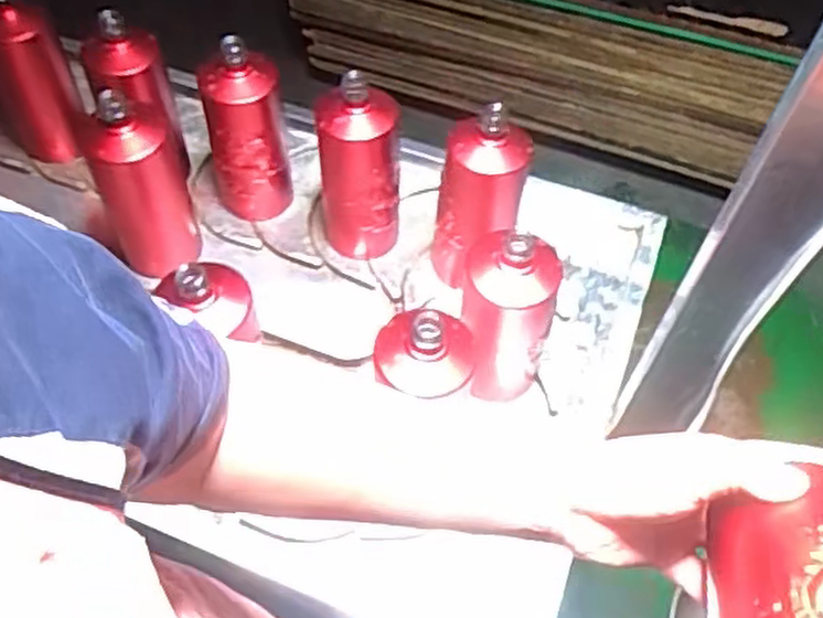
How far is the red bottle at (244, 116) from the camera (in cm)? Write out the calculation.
Edges: (231, 34), (256, 221)
True span ≈ 20.4 cm
Span in pixels = √((256 − 231)² + (221 − 34)²) = 189 px
Focal length ≈ 830 px
Depth = focal length × true span / span in pixels = 830 × 20.4 / 189 = 89.6 cm
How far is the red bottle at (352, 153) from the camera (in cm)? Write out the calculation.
Edges: (356, 70), (356, 259)
True span ≈ 19.9 cm
Span in pixels = 259 − 70 = 189 px
Depth = focal length × true span / span in pixels = 830 × 19.9 / 189 = 87.4 cm
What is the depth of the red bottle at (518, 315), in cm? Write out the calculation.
Edges: (523, 233), (487, 401)
True span ≈ 15.9 cm
Span in pixels = √((523 − 487)² + (401 − 233)²) = 172 px
Depth = focal length × true span / span in pixels = 830 × 15.9 / 172 = 76.7 cm
